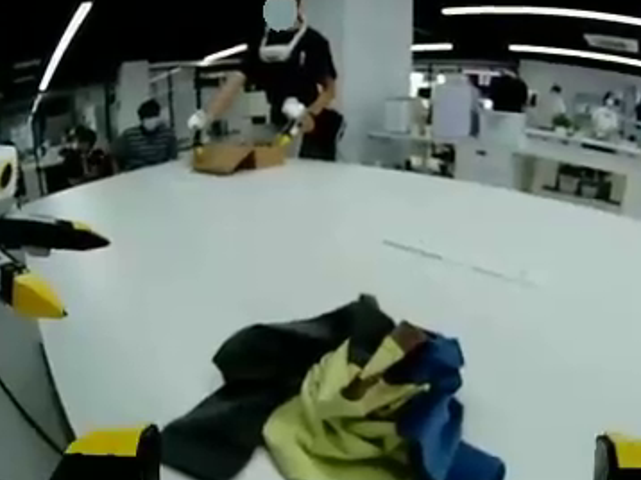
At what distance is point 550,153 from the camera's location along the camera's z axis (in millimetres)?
2147

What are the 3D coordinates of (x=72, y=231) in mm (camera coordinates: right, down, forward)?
(-221, -10, 285)

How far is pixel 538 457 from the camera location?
0.756 feet

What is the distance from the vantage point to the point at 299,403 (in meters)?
0.296

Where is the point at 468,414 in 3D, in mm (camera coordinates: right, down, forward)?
(127, 154, 290)

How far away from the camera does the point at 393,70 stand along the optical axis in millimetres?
3171

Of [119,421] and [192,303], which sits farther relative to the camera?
[192,303]

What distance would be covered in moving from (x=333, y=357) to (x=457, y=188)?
90.6 centimetres

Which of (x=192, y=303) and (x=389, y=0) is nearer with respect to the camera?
(x=192, y=303)

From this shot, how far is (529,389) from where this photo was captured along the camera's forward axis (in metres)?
0.307

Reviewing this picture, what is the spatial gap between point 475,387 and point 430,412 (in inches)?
3.90

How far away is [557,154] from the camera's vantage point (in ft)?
6.848

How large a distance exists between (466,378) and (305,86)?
1627 millimetres

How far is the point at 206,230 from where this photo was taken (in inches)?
31.57

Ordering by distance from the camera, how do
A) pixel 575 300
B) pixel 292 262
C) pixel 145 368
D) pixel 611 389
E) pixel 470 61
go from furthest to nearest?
pixel 470 61 → pixel 292 262 → pixel 575 300 → pixel 145 368 → pixel 611 389

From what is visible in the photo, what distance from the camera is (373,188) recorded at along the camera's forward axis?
108.3 cm

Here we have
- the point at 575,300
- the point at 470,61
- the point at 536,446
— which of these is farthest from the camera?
the point at 470,61

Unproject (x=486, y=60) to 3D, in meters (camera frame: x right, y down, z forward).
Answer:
(2.734, -3.153, 5.553)

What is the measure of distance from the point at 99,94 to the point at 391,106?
456.3 centimetres

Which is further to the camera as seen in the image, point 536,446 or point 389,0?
point 389,0

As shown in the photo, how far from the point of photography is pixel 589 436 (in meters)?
0.235

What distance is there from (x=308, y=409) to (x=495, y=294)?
0.334 m

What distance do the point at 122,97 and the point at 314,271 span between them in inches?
230.26
